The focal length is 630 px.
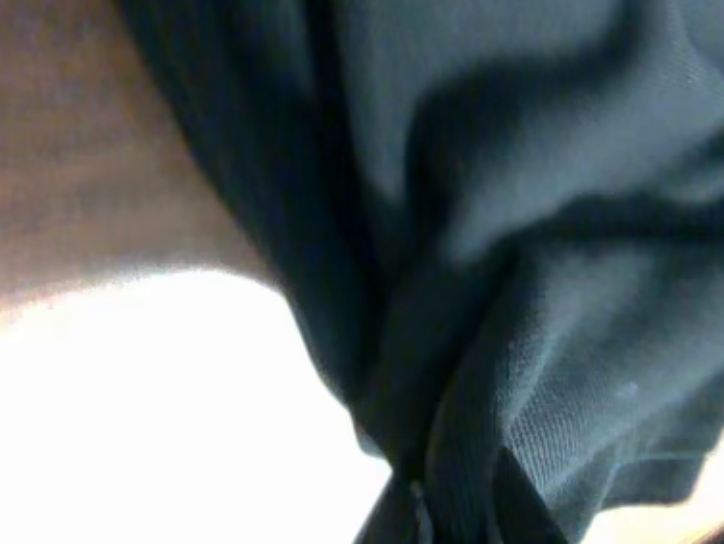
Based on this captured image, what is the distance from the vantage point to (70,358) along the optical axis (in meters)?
0.106

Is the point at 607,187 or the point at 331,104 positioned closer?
the point at 331,104

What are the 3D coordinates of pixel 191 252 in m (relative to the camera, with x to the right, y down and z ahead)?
(-0.027, -0.003, 0.106)

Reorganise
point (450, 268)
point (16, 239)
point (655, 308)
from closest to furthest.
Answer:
point (16, 239)
point (450, 268)
point (655, 308)

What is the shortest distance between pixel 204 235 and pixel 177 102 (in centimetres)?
2.2

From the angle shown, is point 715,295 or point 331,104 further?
point 715,295

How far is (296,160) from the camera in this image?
0.338 ft

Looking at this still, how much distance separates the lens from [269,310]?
0.115 m

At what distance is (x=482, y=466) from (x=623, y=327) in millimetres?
79

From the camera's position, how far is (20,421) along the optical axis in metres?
0.108

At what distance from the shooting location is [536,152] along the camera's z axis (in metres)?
0.119

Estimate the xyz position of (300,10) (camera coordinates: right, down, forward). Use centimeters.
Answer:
(-0.9, -3.9, 9.4)

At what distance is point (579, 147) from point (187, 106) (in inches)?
2.96

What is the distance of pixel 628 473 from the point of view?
18.0 centimetres

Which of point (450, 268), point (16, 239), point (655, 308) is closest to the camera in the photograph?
point (16, 239)

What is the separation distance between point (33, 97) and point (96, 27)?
1.2cm

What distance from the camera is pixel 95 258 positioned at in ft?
0.330

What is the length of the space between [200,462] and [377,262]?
0.051 m

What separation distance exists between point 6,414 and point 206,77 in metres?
0.061

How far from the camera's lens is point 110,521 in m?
0.123

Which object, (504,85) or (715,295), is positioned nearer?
(504,85)

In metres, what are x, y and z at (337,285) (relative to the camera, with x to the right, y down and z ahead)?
(-0.004, 0.002, 0.113)

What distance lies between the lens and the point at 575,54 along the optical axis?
117mm
